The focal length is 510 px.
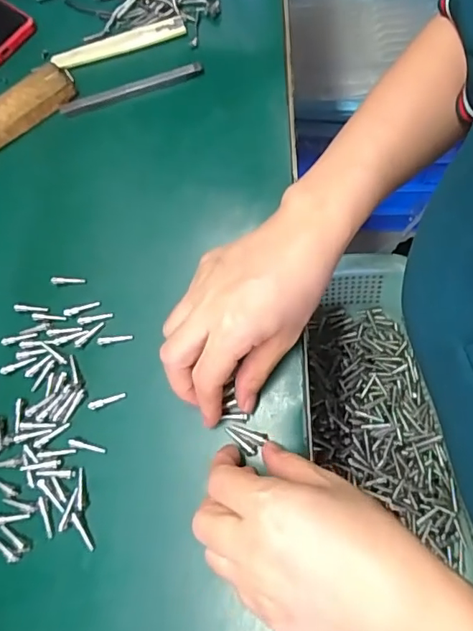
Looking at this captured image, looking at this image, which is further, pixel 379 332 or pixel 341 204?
pixel 379 332

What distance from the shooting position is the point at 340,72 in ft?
2.30

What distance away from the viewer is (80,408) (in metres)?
0.36

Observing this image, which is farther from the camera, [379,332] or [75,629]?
[379,332]

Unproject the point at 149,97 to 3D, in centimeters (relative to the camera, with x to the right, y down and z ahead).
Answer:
(-7.3, -18.6, 41.9)

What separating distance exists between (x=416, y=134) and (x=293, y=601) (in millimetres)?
272

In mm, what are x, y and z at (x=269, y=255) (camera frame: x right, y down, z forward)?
(20, -37, 302)

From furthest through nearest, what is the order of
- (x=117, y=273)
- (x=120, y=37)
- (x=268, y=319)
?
(x=120, y=37), (x=117, y=273), (x=268, y=319)

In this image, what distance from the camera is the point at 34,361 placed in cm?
37.7

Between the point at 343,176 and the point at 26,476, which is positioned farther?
the point at 26,476

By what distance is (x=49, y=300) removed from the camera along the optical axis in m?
0.39

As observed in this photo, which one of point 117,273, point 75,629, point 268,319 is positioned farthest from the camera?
point 117,273

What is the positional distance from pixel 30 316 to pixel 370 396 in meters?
0.28

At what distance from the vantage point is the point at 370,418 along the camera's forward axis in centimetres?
43.7

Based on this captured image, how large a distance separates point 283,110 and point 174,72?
0.319 feet

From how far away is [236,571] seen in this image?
27.8 centimetres

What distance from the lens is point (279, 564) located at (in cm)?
26.1

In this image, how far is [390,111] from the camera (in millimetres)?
314

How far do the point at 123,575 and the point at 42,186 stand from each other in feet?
0.92

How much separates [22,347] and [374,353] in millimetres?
290

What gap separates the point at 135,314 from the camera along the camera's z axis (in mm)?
378

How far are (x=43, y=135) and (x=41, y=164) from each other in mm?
28

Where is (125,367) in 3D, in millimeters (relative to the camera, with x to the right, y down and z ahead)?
(-75, 33, 368)
